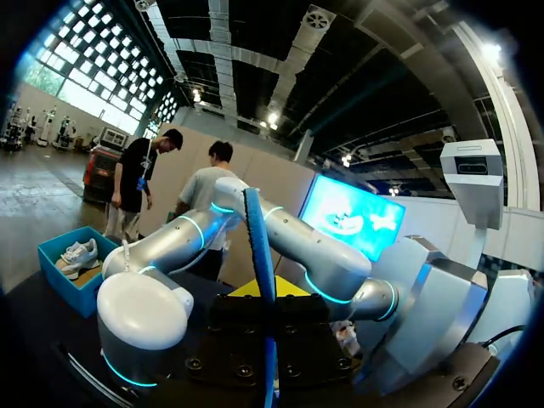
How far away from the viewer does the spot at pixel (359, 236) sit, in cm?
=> 167.7 cm
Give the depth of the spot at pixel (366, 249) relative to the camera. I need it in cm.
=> 162.6 cm
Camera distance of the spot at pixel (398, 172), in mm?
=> 5558 mm
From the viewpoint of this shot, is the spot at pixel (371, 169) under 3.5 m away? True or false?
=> false
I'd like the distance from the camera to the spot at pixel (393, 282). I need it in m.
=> 0.405 m
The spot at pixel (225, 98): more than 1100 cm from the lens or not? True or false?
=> false
